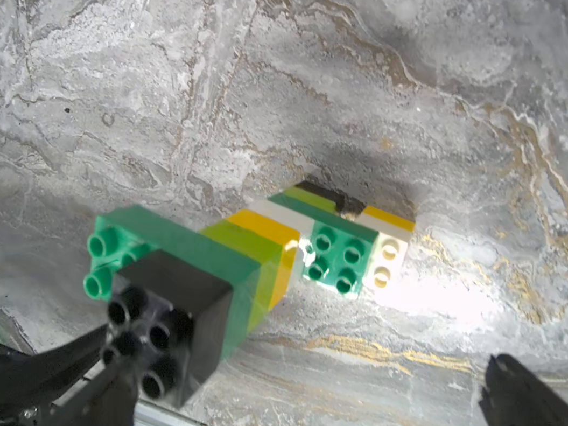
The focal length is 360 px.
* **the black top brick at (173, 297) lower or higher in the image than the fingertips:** higher
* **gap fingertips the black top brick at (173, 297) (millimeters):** 48
